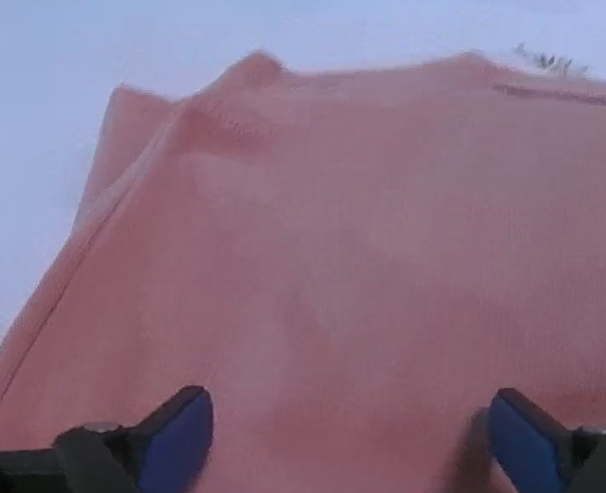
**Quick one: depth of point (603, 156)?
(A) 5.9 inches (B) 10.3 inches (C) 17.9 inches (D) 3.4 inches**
B

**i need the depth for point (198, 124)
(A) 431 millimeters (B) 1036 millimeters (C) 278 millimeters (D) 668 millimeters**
C

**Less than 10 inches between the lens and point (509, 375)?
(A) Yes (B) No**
A

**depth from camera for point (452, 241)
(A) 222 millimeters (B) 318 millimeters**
A

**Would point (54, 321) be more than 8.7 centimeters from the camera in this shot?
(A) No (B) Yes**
B

